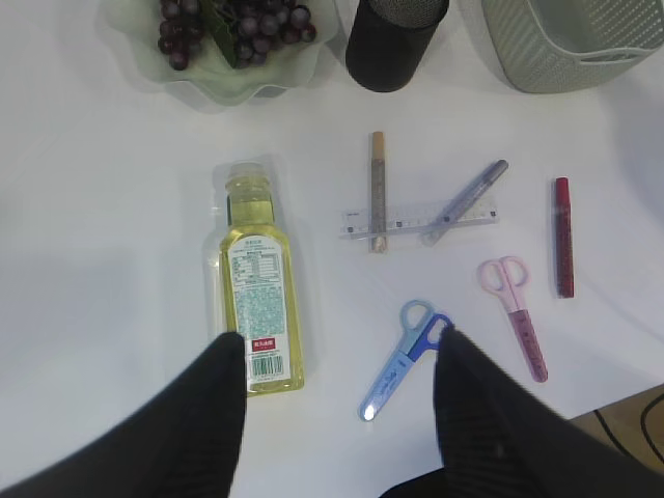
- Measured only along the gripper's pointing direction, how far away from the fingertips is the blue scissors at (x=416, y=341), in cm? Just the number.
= 30.7
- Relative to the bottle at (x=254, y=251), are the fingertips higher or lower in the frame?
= lower
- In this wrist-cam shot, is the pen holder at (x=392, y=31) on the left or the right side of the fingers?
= right
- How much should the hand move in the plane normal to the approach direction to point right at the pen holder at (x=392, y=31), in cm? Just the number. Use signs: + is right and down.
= 5.0, -7.5
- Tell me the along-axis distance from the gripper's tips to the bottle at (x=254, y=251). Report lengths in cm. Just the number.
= 28.5
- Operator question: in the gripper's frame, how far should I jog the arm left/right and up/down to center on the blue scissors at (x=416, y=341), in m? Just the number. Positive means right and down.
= 0.074, 0.194
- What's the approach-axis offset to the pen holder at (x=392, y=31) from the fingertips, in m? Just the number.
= 0.401
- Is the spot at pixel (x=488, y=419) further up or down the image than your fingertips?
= down
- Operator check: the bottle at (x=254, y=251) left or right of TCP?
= left
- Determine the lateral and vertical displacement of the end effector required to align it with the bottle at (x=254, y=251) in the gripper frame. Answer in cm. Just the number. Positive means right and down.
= -6.8, 9.3
